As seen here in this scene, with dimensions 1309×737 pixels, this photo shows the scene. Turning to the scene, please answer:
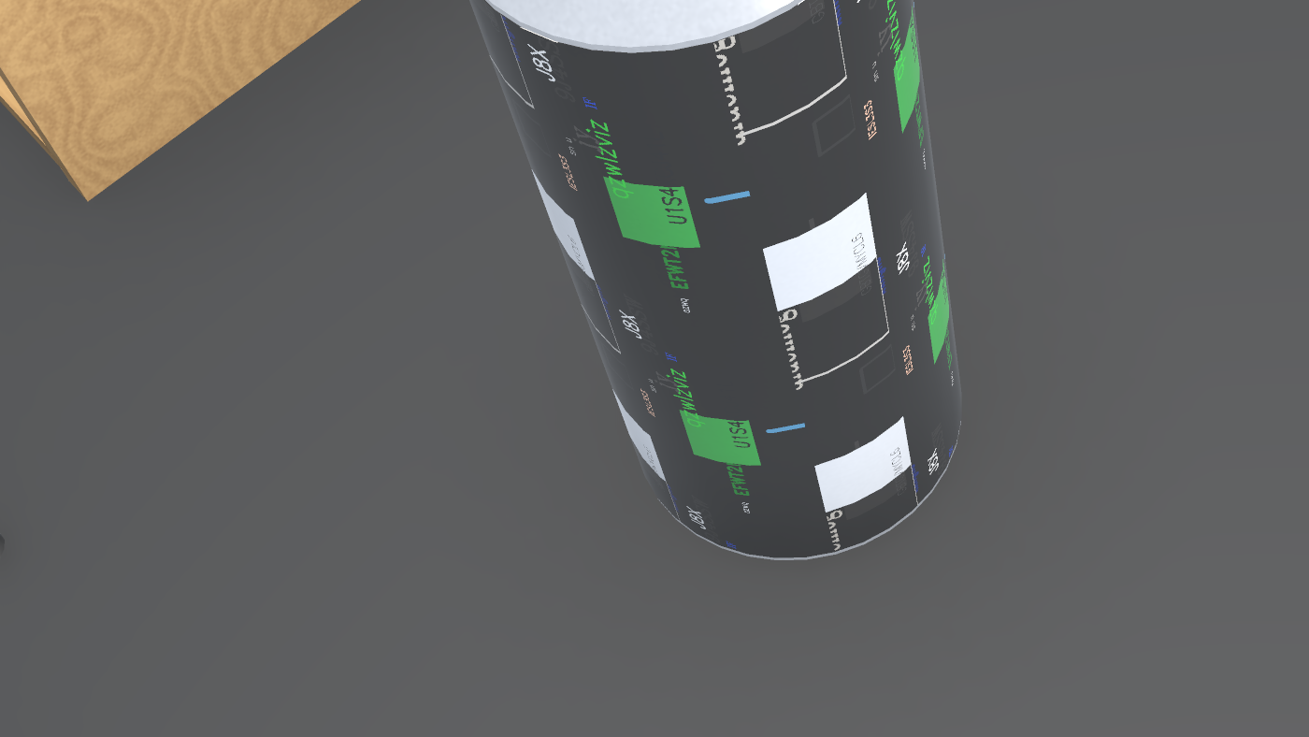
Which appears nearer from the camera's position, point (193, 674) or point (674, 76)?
point (674, 76)

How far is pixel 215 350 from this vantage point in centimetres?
40.7

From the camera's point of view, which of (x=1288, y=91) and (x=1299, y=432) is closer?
(x=1299, y=432)

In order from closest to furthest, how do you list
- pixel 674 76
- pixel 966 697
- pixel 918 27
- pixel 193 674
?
pixel 674 76
pixel 966 697
pixel 193 674
pixel 918 27

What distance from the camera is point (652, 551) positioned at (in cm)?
37.1

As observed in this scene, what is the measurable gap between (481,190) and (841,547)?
0.332ft

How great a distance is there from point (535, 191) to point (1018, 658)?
124mm

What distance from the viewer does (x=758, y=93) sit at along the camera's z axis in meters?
0.27

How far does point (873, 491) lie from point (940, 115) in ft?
0.28

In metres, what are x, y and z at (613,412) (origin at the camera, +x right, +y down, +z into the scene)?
(-0.007, 0.007, 0.386)

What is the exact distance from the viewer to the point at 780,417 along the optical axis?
324 mm

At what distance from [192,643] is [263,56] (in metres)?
0.12

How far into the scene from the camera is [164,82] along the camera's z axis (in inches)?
16.69

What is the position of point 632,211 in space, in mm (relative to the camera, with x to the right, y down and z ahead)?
(-3, -19, 285)

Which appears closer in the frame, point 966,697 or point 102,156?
point 966,697

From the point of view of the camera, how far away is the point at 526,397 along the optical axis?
39.0 centimetres

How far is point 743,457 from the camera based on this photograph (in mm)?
334

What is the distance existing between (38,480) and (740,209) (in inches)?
6.66

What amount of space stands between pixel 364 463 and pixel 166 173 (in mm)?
78

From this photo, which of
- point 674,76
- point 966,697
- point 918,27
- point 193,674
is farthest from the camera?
point 918,27

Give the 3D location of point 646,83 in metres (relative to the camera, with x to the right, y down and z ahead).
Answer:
(-0.001, -0.032, 0.261)

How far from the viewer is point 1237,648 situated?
345 mm

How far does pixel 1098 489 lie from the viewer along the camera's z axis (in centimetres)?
36.3
